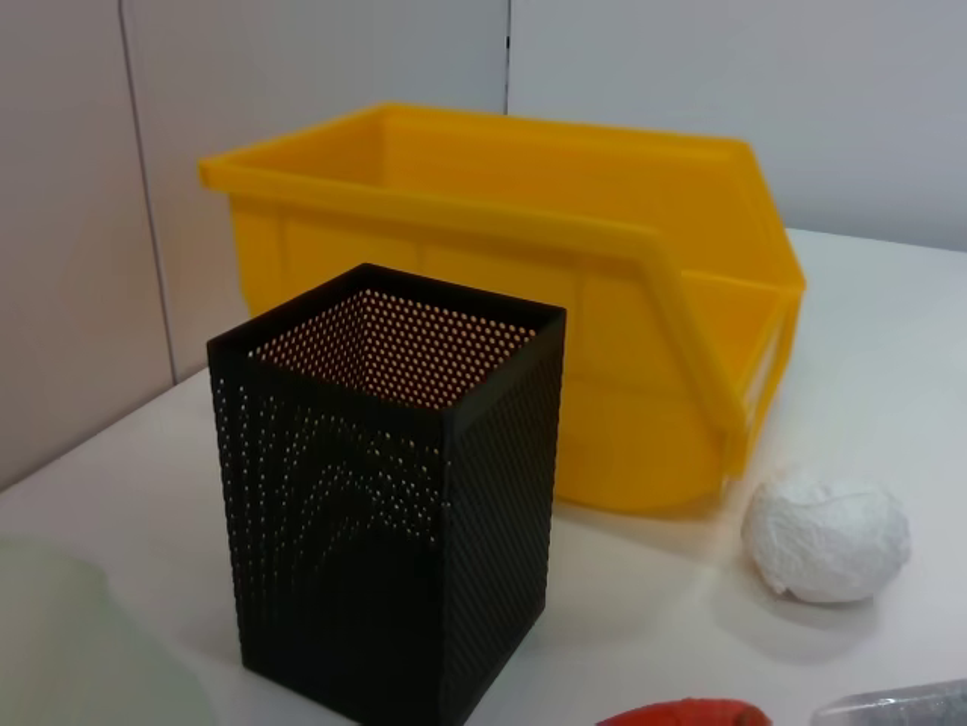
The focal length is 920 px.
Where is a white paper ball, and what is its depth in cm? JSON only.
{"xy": [827, 540], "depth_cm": 29.3}
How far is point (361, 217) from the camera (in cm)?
33.4
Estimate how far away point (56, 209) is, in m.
0.36
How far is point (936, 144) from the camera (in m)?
0.65
